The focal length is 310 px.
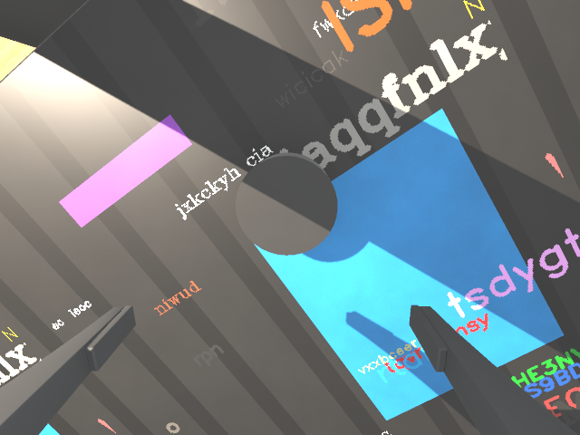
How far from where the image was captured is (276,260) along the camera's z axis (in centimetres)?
20.8

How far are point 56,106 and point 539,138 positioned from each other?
0.936ft

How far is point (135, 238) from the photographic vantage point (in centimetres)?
20.7

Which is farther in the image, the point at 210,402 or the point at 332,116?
the point at 210,402

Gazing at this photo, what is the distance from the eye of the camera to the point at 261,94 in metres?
0.181

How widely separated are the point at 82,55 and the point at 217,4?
8.3 centimetres

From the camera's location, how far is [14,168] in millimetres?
197

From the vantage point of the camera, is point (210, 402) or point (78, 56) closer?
point (78, 56)

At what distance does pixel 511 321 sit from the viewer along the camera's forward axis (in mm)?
214

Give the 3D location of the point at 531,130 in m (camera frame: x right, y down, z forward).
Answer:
(0.140, -0.050, 0.181)

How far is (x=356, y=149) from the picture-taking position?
0.187m

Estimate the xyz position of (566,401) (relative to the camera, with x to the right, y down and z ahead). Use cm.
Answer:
(20.3, 13.5, 22.9)

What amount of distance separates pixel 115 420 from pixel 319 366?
0.557 ft

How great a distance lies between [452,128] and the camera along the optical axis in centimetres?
18.2

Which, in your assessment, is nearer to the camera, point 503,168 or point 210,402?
point 503,168

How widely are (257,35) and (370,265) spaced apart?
154 millimetres

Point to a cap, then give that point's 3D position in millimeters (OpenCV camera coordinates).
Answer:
[286,204], at (-2, -7, 169)

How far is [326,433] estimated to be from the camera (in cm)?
24.5
